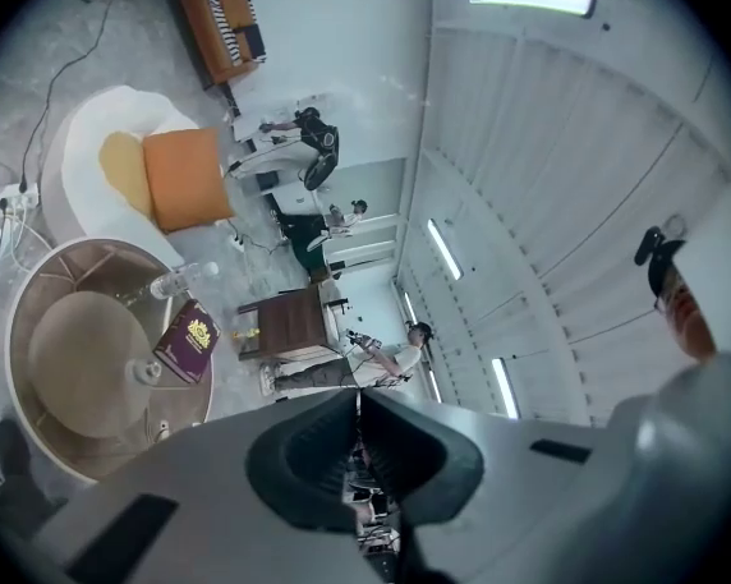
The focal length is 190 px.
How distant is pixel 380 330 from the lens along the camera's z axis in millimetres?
4643

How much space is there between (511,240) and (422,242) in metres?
2.477

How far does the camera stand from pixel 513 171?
1589 millimetres

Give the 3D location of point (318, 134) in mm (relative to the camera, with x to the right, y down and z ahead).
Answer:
(-460, -1621, 1619)

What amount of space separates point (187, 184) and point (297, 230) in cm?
259.0

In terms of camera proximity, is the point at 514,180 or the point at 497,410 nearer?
the point at 514,180

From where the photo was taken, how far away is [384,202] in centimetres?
405.6

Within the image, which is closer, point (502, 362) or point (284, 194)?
point (502, 362)

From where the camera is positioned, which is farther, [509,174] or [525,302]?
[525,302]

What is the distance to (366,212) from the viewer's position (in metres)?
4.187

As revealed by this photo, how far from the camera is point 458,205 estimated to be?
2.683m

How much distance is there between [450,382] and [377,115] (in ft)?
18.457

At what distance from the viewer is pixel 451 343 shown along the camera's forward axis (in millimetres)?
4053

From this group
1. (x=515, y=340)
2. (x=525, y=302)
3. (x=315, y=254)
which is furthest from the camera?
(x=315, y=254)

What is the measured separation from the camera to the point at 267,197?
275.4 cm

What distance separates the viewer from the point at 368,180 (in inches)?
135.85

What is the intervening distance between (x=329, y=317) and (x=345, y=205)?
3000 millimetres

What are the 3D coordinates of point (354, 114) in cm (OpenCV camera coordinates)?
(-12.7, -261.8, 223.4)

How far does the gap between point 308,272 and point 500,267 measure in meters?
3.882

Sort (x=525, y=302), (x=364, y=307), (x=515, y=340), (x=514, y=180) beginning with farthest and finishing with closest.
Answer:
(x=364, y=307), (x=515, y=340), (x=525, y=302), (x=514, y=180)

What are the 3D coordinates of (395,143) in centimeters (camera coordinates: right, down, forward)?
(54.0, -254.0, 281.5)

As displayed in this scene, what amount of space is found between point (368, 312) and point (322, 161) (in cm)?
359.3

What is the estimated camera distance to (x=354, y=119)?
230.4 cm
